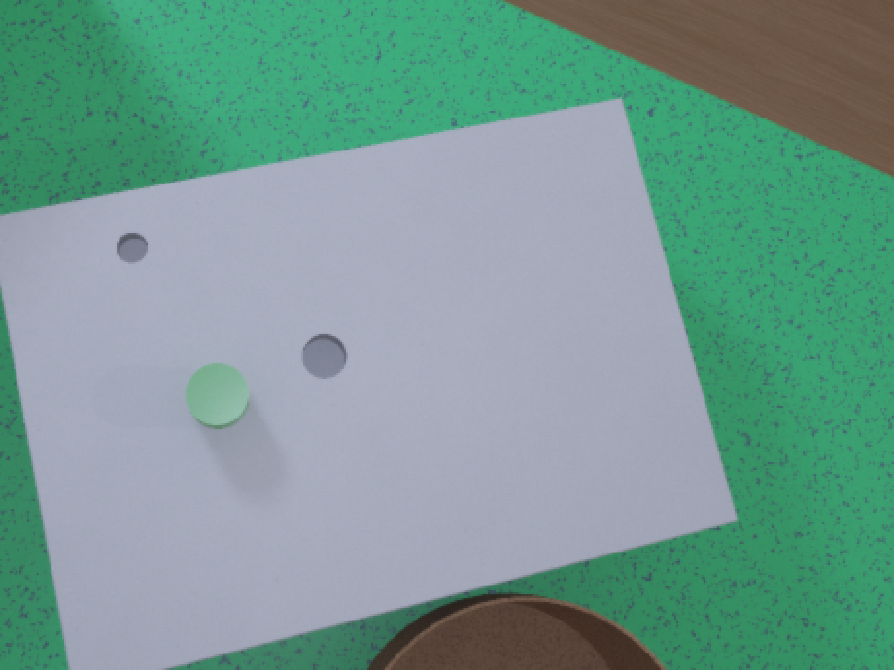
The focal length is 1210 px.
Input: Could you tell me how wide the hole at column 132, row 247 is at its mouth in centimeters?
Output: 1.0 cm
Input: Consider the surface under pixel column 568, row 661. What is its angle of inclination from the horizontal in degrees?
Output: 0°
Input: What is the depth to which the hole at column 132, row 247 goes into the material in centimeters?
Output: 0.8 cm
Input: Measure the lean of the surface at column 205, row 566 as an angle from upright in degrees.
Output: 90°
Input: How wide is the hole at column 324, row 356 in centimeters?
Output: 1.4 cm
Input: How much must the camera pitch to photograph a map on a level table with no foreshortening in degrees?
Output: 12°
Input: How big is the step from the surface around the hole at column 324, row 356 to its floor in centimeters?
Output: 1.1 cm
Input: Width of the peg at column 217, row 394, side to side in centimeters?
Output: 1.8 cm
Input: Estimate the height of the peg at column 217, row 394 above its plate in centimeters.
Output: 1.5 cm
